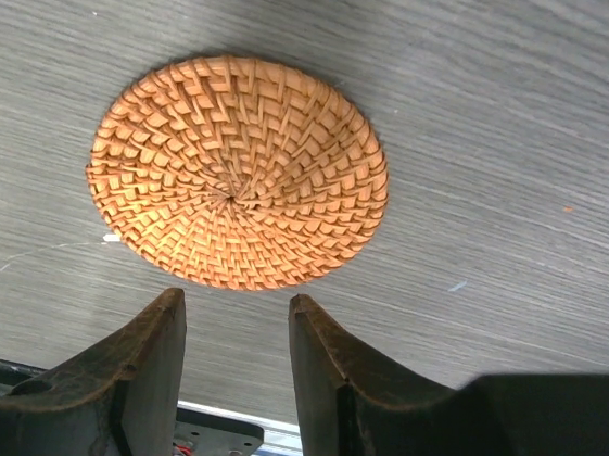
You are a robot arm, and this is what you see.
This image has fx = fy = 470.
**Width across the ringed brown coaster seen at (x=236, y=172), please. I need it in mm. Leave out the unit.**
103

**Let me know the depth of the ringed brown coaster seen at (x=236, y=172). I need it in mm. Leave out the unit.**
161

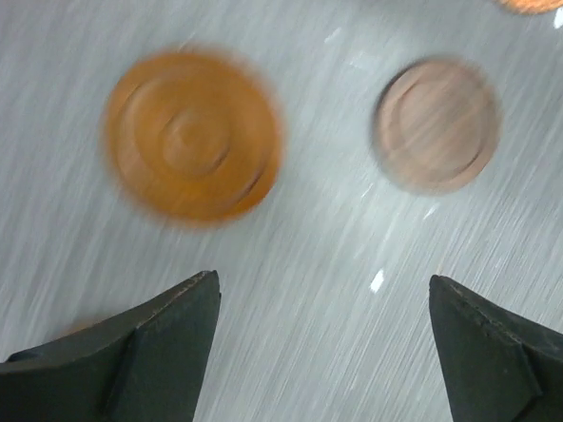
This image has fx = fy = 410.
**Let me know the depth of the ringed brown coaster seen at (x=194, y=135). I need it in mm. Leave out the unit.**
253

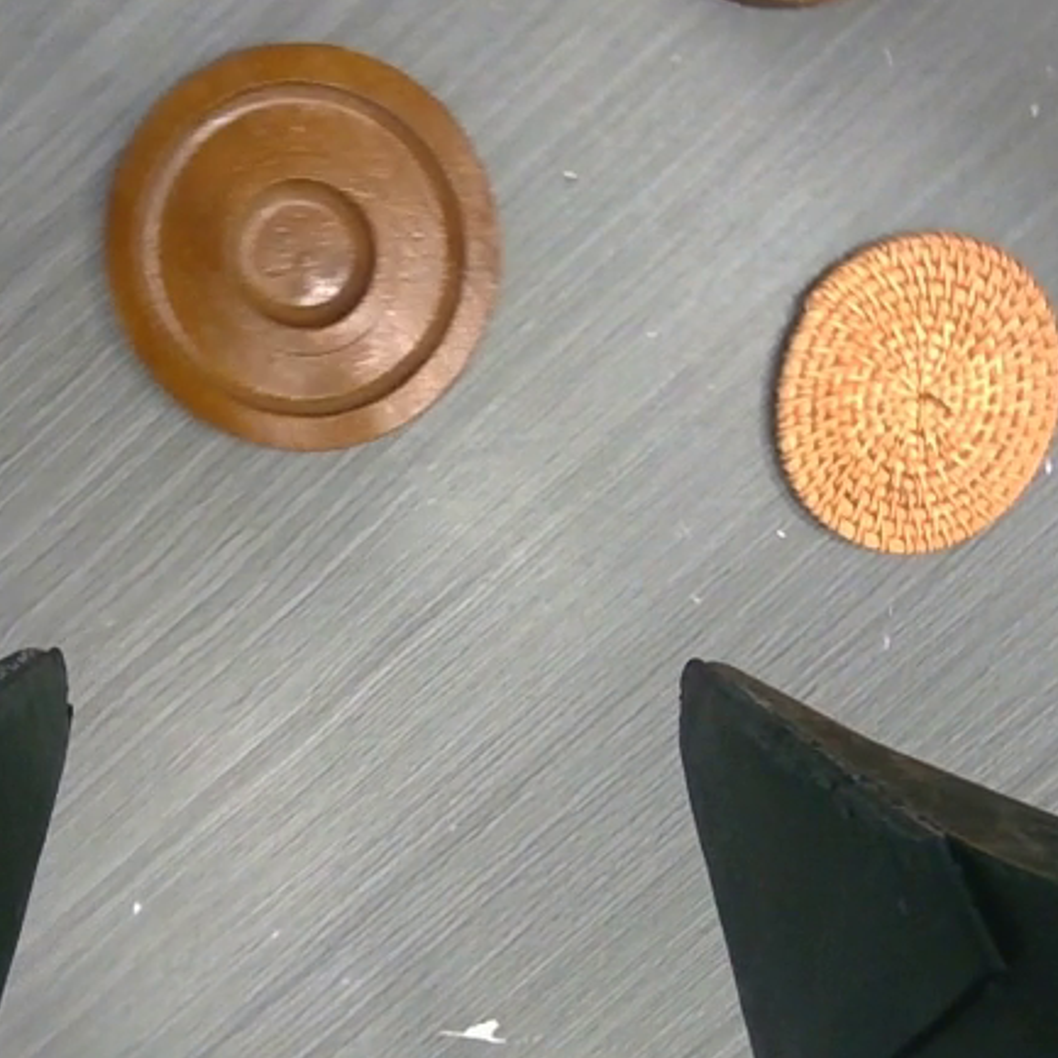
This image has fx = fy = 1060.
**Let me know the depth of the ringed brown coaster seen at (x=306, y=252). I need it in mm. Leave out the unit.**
293

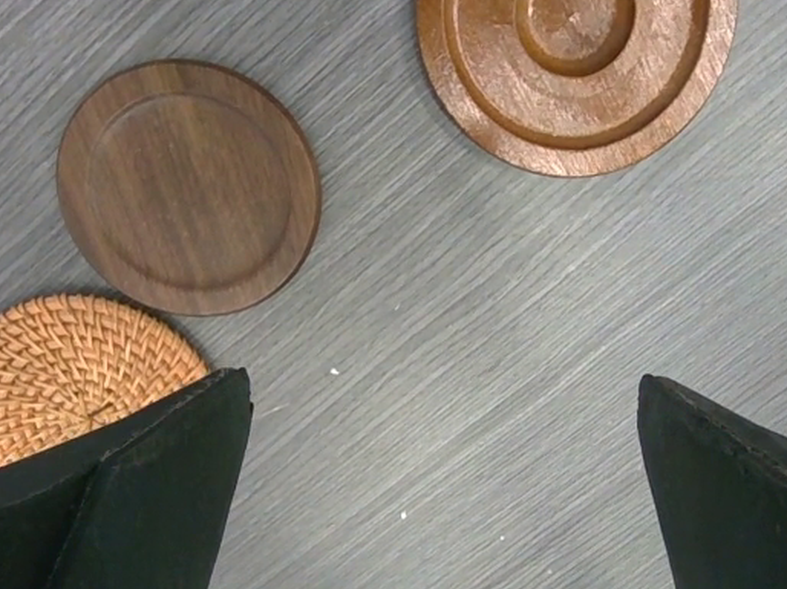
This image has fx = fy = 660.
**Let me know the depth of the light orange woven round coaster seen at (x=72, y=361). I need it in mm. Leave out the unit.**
245

